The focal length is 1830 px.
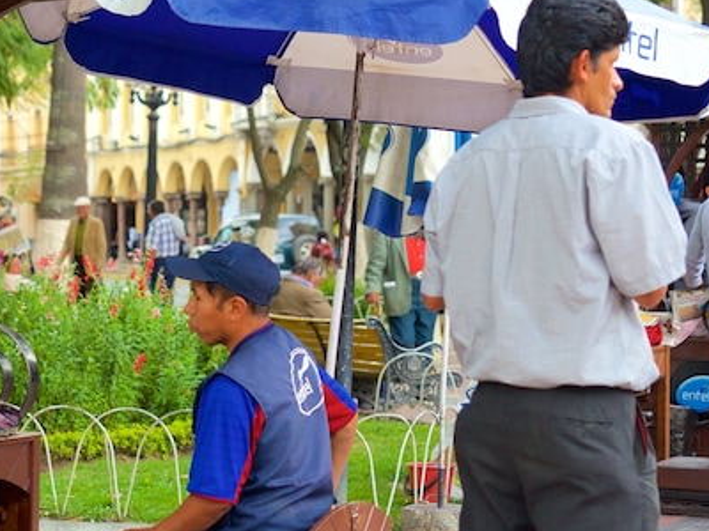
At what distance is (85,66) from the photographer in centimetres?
753

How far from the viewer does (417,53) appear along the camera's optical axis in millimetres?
7881

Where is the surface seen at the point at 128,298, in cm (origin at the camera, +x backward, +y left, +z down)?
(-1325, 165, 24)

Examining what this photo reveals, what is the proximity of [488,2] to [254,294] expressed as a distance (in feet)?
3.97

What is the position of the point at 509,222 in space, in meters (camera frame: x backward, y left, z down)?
(-4.15, -0.35, -0.10)

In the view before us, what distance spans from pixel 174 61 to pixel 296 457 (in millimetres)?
3068

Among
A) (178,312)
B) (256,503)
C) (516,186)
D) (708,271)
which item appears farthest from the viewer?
(178,312)

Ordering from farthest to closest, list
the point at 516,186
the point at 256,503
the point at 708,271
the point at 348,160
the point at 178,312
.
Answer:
1. the point at 178,312
2. the point at 708,271
3. the point at 348,160
4. the point at 256,503
5. the point at 516,186

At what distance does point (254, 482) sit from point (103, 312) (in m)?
7.92

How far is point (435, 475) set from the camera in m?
10.0

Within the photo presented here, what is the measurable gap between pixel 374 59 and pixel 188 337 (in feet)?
17.8

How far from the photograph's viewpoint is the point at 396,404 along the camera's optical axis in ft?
47.9

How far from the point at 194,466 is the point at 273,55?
131 inches

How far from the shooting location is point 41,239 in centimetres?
2029

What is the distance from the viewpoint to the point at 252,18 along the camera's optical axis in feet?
18.3

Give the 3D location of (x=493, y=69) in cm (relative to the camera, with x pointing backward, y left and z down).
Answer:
(-810, -60, -86)

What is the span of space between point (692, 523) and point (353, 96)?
12.1 feet

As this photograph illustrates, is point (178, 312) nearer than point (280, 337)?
No

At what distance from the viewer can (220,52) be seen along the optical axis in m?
7.91

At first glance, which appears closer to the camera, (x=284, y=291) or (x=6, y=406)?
(x=6, y=406)

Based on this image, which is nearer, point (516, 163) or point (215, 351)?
point (516, 163)

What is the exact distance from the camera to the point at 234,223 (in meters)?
42.1

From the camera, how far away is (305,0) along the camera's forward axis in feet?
18.5
